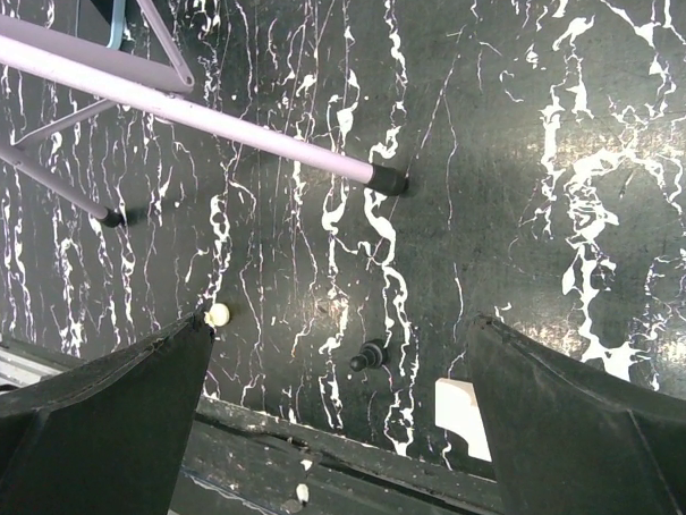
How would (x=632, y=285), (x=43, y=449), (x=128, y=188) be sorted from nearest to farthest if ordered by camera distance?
(x=43, y=449) → (x=632, y=285) → (x=128, y=188)

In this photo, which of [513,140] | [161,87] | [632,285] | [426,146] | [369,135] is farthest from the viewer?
[161,87]

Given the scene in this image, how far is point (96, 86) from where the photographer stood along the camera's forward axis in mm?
231

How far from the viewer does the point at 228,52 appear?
1.298 feet

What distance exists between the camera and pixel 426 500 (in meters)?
0.33

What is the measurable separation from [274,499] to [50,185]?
354 mm

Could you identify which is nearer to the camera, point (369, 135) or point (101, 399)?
point (101, 399)

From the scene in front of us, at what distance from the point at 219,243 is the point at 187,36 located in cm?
19.9

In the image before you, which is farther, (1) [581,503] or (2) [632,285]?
(2) [632,285]

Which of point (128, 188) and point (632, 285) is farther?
point (128, 188)

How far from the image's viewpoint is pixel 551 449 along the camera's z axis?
8.9 centimetres

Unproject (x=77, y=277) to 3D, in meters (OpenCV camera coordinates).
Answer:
(-0.343, 0.026, 0.568)

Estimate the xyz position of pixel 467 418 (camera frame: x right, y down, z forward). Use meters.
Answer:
(0.078, 0.100, 0.276)

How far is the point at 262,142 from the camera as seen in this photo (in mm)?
268

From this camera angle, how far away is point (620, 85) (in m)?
0.24

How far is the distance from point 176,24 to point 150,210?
0.19 metres

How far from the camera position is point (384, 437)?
0.34m

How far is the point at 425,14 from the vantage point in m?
0.30

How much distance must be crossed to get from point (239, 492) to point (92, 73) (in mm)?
392

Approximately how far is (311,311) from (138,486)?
10.77 inches

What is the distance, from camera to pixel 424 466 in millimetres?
326

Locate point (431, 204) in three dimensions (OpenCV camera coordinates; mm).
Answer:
(61, -36, 306)

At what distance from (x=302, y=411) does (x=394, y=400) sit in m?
0.09
